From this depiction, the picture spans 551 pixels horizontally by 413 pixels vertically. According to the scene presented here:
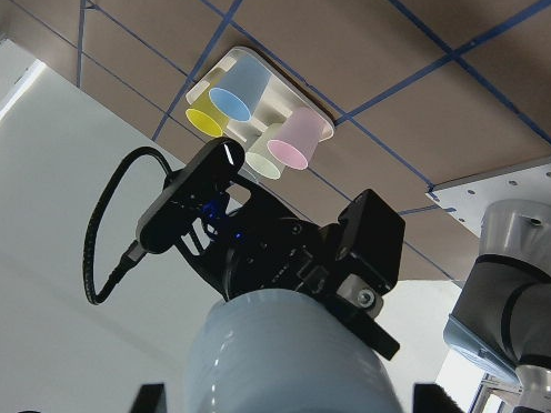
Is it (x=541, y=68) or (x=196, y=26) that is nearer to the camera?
(x=541, y=68)

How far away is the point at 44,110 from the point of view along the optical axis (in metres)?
2.340

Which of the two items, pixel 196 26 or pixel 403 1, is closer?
pixel 403 1

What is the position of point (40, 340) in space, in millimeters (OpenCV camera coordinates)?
(-1028, 586, 2200)

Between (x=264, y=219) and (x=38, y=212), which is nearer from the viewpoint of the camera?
(x=264, y=219)

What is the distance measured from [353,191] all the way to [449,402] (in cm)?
92.3

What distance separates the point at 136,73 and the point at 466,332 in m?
0.811

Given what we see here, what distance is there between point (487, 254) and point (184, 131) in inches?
29.20

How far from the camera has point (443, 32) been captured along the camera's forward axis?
58.6cm

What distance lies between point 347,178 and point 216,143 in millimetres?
723

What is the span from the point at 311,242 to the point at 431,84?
0.449m

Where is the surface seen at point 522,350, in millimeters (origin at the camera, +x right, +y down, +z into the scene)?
(299, 175, 638)

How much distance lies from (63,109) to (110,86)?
4.252 ft

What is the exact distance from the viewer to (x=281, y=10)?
69.0cm

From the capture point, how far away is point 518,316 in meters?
0.656

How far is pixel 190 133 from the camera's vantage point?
1.229 m

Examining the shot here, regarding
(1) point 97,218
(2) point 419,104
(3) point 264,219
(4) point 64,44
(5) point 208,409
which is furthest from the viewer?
(4) point 64,44

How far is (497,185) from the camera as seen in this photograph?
765mm

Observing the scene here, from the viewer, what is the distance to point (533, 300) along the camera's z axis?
65.2 centimetres

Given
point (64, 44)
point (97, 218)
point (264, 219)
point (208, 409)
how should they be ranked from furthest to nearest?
1. point (64, 44)
2. point (97, 218)
3. point (264, 219)
4. point (208, 409)

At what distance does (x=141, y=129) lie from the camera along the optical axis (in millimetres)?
1384

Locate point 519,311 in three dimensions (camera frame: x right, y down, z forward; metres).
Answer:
(0.304, 0.131, 0.658)

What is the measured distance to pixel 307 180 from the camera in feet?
3.648
